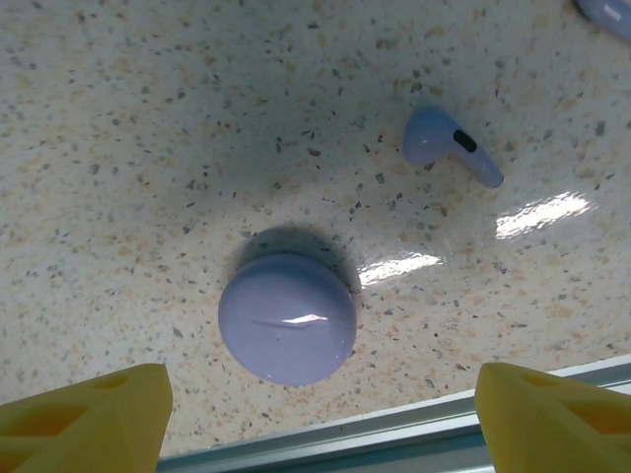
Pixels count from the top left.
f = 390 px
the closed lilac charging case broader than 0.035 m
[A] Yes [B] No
A
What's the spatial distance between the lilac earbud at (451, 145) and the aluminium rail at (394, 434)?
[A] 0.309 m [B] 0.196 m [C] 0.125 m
C
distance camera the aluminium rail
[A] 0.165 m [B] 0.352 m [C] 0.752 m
A
